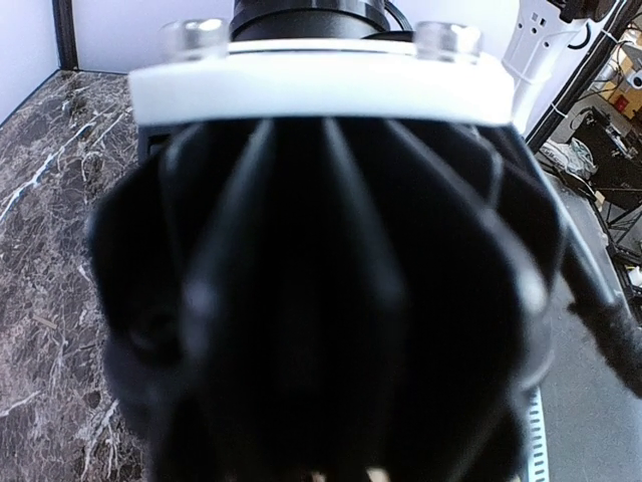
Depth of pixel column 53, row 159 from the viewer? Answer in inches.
14 inches.
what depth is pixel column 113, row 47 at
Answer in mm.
Roughly 519 millimeters.
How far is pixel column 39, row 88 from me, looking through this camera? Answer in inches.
I'd estimate 17 inches.
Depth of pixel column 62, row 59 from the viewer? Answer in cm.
About 50 centimeters from the camera.
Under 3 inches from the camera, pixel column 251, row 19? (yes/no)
No.
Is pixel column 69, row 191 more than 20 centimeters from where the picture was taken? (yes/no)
Yes.
